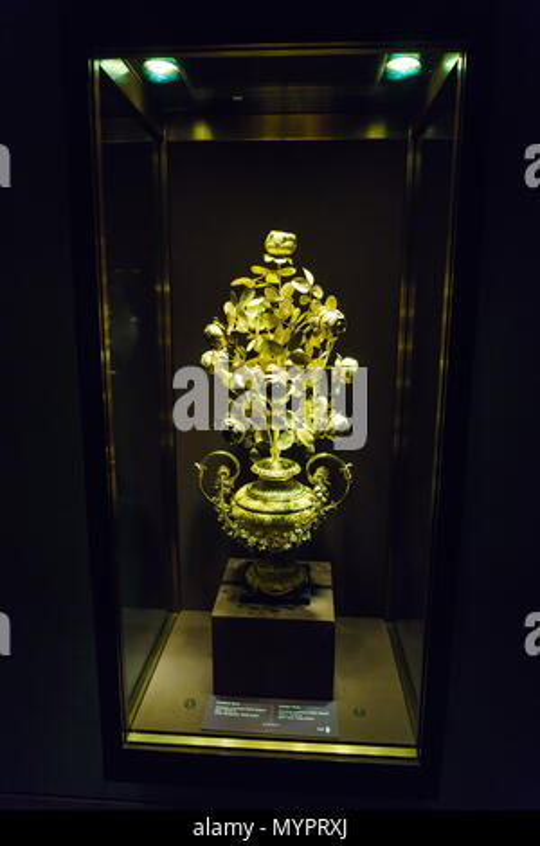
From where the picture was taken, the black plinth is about 1.46 m away.
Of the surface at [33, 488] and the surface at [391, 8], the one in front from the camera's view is the surface at [391, 8].
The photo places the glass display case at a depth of 1.47 m.
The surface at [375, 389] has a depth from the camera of 1.65 m.
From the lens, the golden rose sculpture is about 1.47 m away.
